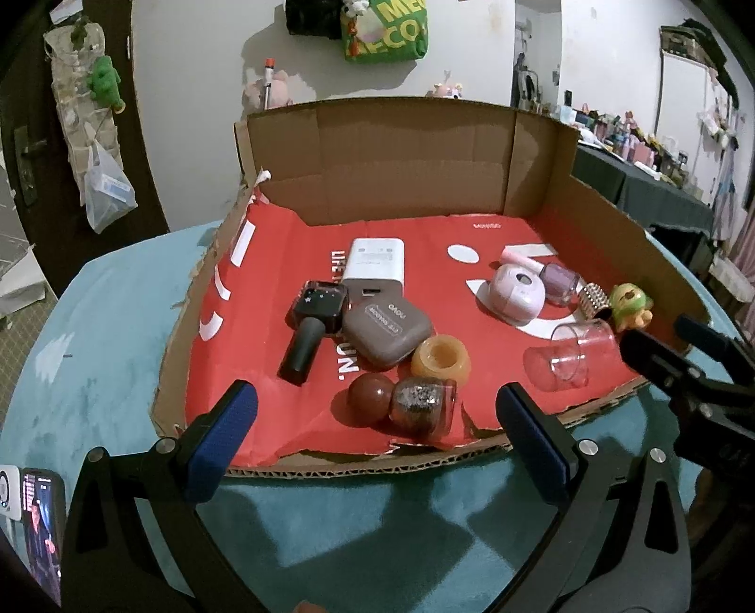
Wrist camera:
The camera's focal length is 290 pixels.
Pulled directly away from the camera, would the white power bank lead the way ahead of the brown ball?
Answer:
yes
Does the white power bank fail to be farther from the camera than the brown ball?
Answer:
no
